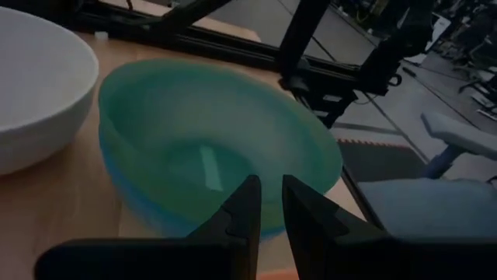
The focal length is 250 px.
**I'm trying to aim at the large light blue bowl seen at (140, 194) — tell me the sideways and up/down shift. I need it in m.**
0.069 left, 0.016 down

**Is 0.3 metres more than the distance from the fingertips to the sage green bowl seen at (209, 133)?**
Yep.

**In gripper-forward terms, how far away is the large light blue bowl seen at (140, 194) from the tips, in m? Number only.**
0.019

